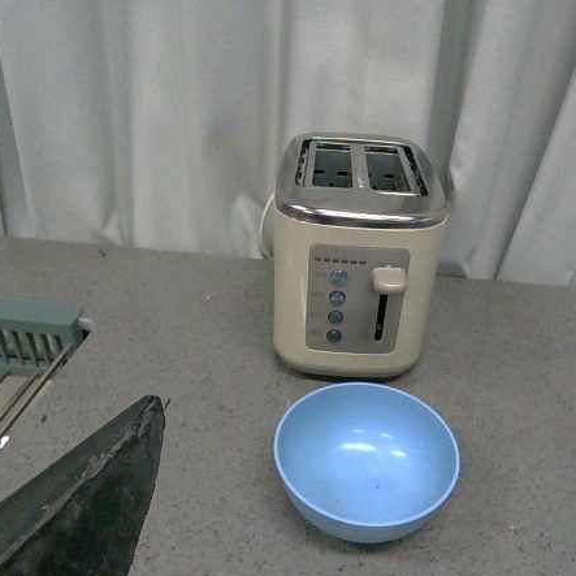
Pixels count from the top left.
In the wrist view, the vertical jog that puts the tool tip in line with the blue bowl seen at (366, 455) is 9.9 inches down.
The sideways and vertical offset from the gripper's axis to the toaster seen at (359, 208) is 0.7 inches right and 2.6 inches down.
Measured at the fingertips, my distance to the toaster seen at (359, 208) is 13.2 inches.
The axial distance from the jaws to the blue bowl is 9.5 inches.
